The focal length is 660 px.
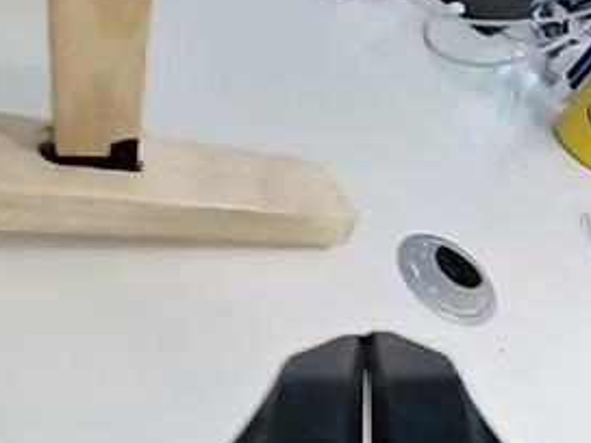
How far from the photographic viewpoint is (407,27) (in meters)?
0.57

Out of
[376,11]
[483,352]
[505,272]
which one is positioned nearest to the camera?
[483,352]

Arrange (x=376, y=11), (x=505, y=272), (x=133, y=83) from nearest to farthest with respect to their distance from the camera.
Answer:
(x=133, y=83)
(x=505, y=272)
(x=376, y=11)

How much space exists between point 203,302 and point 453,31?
450 mm

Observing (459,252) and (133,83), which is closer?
(133,83)

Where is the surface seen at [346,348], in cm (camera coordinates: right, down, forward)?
(0.7, 1.8, 9.1)

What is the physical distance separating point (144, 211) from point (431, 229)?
0.18m

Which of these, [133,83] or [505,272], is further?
[505,272]

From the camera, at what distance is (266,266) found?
0.28 metres

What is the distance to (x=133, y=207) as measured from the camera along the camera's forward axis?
8.97 inches

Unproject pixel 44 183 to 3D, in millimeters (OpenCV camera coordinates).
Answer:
(-75, -10, 209)

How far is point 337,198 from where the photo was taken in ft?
0.98

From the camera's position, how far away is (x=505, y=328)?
1.061ft

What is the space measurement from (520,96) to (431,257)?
11.81 inches

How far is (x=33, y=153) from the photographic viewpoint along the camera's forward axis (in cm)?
21.8

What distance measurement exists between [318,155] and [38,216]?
0.593ft

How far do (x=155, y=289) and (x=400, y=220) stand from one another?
157mm

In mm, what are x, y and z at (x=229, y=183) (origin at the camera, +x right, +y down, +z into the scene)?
(-25, -14, 262)

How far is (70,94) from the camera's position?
0.671 ft

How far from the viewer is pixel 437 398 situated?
0.07m

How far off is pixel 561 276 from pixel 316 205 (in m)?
0.19

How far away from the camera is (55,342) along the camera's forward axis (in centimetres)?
20.8
